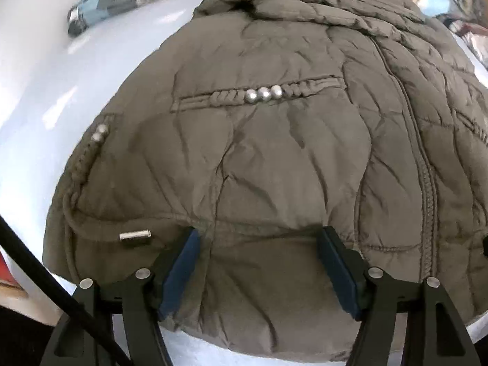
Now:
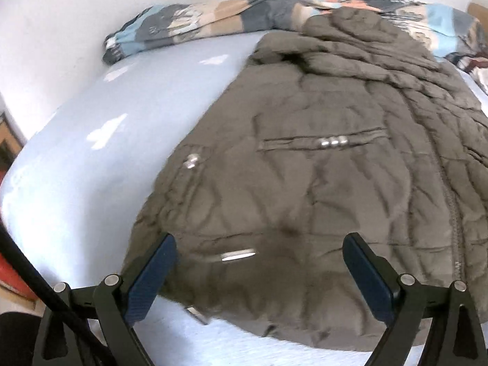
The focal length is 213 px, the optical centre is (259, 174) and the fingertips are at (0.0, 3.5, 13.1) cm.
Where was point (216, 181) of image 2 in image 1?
[117, 155]
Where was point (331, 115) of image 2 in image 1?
[268, 61]
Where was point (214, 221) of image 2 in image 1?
[109, 203]
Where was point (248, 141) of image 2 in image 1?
[162, 102]
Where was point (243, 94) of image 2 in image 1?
[174, 48]
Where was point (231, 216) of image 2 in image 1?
[126, 197]
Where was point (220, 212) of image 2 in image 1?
[116, 192]
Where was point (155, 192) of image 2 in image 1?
[65, 172]
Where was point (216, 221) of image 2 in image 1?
[111, 203]
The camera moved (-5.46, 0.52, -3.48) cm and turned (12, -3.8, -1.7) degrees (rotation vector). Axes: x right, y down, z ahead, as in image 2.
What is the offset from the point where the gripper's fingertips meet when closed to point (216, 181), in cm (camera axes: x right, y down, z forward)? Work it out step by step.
Same point in image 1: (117, 155)
Lens distortion: too large to triangulate
Depth by eye ≈ 16.2 cm
Right of the camera = (x - centre x) * depth / focal length = (216 - 259) * 16.2 / 213 = -3.3 cm
Down from the camera = (y - centre y) * depth / focal length = (181 - 174) * 16.2 / 213 = 0.5 cm
Offset = (right, down, depth) - fingertips = (-3.3, 0.5, 16.2) - (0.0, 3.5, 13.1) = (-3.3, -3.0, 3.1) cm
Between the fingers? no
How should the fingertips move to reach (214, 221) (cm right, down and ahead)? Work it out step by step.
Same point in image 1: (109, 203)
Lens distortion: too large to triangulate
Depth by eye ≈ 14.3 cm
Right of the camera = (x - centre x) * depth / focal length = (214 - 259) * 14.3 / 213 = -3.0 cm
Down from the camera = (y - centre y) * depth / focal length = (221 - 174) * 14.3 / 213 = 3.2 cm
Offset = (right, down, depth) - fingertips = (-3.0, 3.2, 14.3) - (0.0, 3.5, 13.1) = (-3.0, -0.3, 1.2) cm
Between the fingers? maybe
